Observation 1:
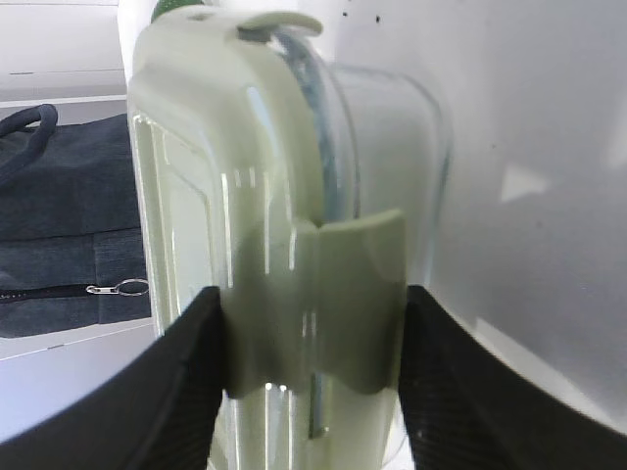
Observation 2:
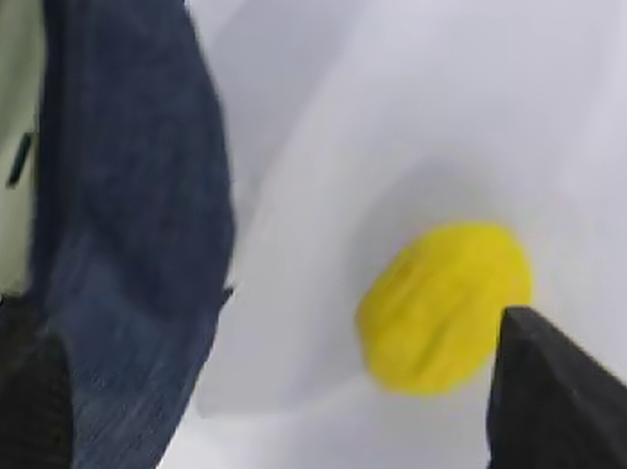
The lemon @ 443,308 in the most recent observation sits 0.338 meters from the camera.
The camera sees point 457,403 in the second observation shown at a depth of 0.334 meters.
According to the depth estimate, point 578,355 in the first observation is 0.096 meters from the camera.
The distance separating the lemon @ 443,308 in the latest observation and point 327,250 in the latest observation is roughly 0.056 meters.
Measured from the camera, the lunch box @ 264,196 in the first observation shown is 0.090 meters away.
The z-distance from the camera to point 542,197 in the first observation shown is 0.098 meters.
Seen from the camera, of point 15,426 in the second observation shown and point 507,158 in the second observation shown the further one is point 507,158 in the second observation shown.
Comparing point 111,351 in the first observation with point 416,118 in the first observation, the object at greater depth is point 111,351 in the first observation.
